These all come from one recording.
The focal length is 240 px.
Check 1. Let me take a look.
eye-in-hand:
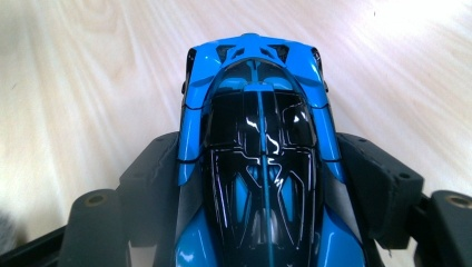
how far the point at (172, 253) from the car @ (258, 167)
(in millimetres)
34 millimetres.
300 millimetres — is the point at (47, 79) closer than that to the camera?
Yep.
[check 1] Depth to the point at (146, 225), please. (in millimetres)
66 millimetres.
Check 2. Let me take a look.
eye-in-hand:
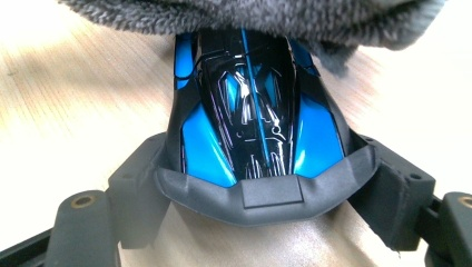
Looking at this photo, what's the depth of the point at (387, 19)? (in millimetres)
71 millimetres.
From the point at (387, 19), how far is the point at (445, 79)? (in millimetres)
95 millimetres.
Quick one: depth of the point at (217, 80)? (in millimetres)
79 millimetres.
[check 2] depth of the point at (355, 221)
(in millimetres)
96 millimetres.
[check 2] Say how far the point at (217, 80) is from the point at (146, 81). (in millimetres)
71 millimetres.
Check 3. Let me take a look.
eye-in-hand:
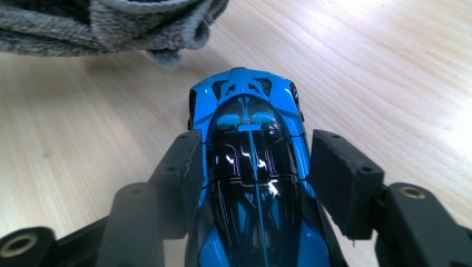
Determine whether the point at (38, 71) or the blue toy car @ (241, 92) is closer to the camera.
The blue toy car @ (241, 92).
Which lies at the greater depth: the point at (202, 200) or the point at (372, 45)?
The point at (372, 45).
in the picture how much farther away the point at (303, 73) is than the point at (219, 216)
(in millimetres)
84 millimetres.
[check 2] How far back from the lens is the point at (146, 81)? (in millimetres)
134 millimetres.
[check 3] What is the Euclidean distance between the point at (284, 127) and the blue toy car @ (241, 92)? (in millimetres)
35 millimetres.
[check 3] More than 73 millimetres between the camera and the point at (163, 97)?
Yep.
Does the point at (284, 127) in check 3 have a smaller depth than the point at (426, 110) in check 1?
Yep.
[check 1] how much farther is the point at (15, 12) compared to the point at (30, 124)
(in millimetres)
56 millimetres.
